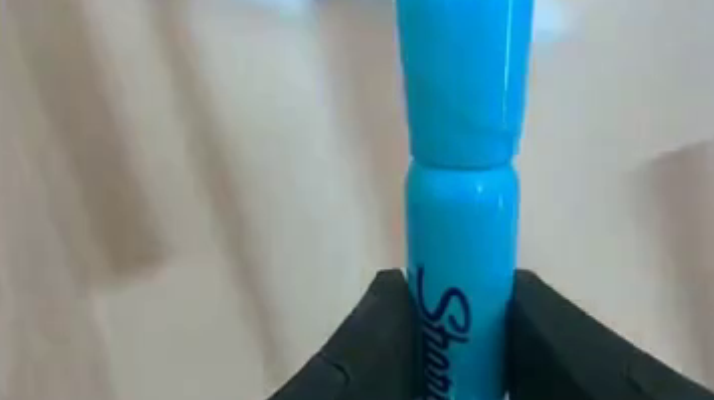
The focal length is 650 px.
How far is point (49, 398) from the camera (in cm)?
18.8
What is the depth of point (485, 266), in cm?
8.5
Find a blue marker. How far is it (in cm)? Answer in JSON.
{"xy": [461, 15], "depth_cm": 7.5}
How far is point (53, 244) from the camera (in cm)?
18.5
